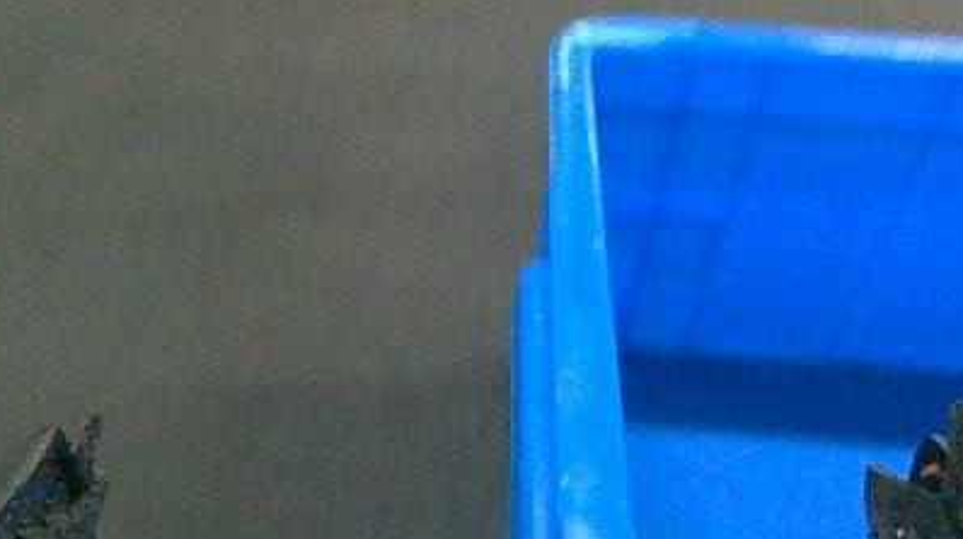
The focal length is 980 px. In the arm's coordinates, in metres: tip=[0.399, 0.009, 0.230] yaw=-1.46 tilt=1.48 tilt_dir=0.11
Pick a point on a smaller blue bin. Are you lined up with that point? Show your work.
Smaller blue bin: at (821, 235)
Spot straight below the gripper: below the picture
Gap right in the picture ≈ 0.157 m
Gap up in the picture ≈ 0.253 m
Picture right, in the arm's axes = (cos(yaw), sin(yaw)) = (cos(-1.46), sin(-1.46)) = (0.111, -0.994)
Picture up, in the arm's axes = (-sin(yaw), cos(yaw)) = (0.994, 0.111)
Move = gap right × picture right + gap up × picture up = 0.157 × (0.111, -0.994) + 0.253 × (0.994, 0.111) = (0.269, -0.128) m
New position = tip + move = (0.399, 0.009) + (0.269, -0.128) = (0.668, -0.119) m
Distance to move = √(0.269² + (-0.128)²) = 0.298 m
Lined up (within 0.02 m)? 0.298 ≥ 0.02, so no
